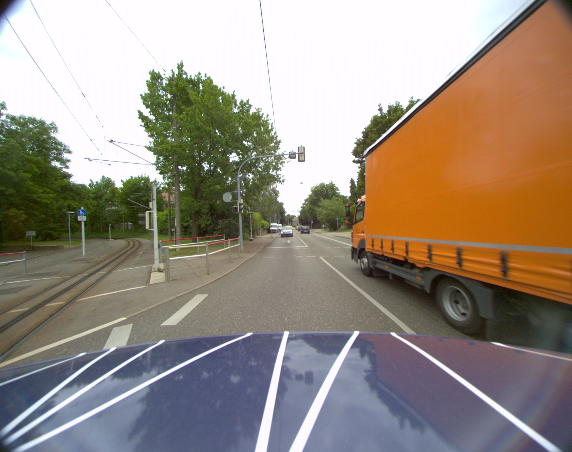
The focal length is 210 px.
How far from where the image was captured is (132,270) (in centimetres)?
890

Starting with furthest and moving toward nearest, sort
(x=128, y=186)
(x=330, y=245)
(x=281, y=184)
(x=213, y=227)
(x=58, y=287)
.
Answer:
(x=128, y=186), (x=213, y=227), (x=281, y=184), (x=330, y=245), (x=58, y=287)

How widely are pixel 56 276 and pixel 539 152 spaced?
13337 mm

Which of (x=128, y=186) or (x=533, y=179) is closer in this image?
(x=533, y=179)

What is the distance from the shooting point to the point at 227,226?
24.1 m

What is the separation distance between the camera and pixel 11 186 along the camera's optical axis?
16400mm

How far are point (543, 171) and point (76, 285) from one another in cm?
1076

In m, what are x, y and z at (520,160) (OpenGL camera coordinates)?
(2.21, 0.62, -1.94)

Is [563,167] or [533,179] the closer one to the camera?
[563,167]

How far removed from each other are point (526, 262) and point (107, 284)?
9381 millimetres

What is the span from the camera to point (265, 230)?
154 ft

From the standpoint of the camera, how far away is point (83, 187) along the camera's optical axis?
24380mm

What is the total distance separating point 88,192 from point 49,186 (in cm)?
560

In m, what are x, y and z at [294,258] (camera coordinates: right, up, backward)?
(0.47, -1.66, -10.56)

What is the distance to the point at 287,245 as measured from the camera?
60.2 ft

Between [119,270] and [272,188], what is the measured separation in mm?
49234

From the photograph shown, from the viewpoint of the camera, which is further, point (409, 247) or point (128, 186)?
point (128, 186)

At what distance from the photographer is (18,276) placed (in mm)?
9308

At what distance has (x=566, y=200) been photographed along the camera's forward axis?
1.62 m

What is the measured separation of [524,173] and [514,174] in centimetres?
8

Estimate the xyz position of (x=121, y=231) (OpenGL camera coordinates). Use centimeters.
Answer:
(-4284, -144, -5420)

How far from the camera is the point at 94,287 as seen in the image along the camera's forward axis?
6680 millimetres

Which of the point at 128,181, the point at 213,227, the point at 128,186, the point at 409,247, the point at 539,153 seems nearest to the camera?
the point at 539,153
